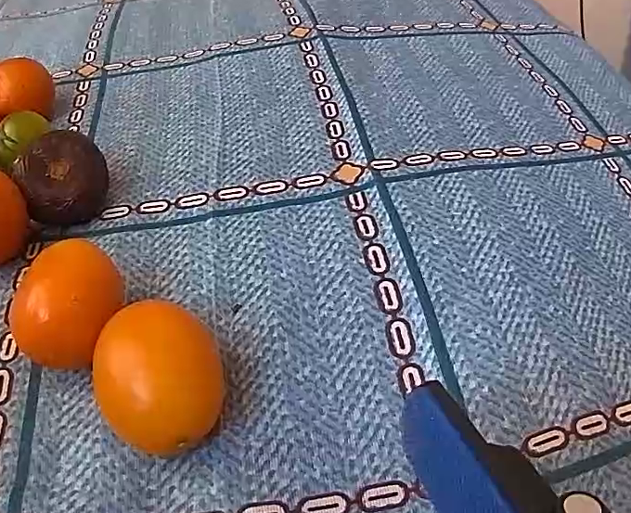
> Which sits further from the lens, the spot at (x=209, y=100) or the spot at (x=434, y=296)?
The spot at (x=209, y=100)
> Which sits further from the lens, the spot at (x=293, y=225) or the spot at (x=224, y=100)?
The spot at (x=224, y=100)
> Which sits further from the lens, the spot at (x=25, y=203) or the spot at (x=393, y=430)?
The spot at (x=25, y=203)
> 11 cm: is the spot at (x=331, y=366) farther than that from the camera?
Yes
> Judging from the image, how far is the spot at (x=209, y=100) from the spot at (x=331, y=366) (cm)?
16.2 cm
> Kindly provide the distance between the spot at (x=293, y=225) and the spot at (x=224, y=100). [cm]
9.6 cm
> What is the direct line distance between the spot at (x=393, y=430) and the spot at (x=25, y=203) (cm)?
15.1 cm
